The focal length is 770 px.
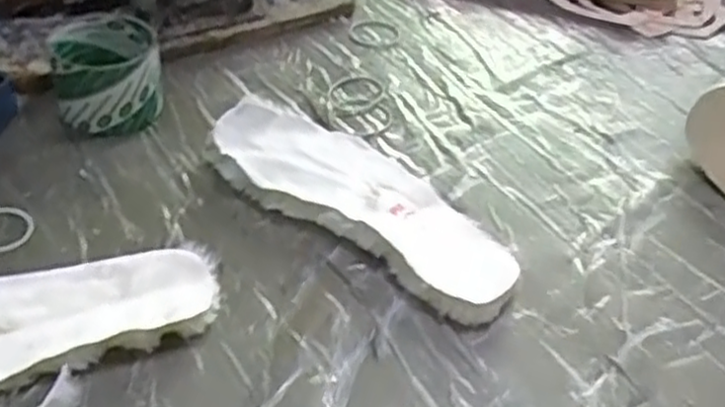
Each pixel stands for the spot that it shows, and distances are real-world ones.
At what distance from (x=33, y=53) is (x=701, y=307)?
541 mm

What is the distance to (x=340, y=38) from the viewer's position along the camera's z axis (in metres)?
0.72

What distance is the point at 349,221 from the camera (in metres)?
0.51

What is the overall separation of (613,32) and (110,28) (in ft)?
1.56

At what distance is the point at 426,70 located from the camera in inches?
27.50

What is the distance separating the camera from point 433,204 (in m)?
0.54

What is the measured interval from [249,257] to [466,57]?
0.32 metres

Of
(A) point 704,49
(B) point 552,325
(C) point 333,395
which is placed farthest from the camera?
(A) point 704,49

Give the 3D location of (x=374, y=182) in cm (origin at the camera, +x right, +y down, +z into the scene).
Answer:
(0.9, -1.5, 54.8)

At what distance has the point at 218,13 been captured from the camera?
27.89 inches

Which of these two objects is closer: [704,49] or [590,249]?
[590,249]

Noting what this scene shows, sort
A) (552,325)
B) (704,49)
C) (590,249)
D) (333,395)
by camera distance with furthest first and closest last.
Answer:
(704,49) > (590,249) > (552,325) > (333,395)

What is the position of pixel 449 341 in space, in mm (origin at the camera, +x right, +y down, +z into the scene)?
(53, 84, 470)

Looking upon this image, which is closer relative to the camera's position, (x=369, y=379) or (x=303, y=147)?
(x=369, y=379)

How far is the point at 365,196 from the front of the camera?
21.23 inches

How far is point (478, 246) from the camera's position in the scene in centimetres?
51.8

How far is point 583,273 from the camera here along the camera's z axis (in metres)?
0.52

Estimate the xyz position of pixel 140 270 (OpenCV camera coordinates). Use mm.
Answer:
(-135, 41, 472)

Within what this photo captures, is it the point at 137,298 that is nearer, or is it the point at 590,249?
the point at 137,298

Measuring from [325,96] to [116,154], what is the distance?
179mm

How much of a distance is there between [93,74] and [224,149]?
0.11 m

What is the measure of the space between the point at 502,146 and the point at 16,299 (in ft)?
1.21

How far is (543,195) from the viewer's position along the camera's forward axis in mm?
585
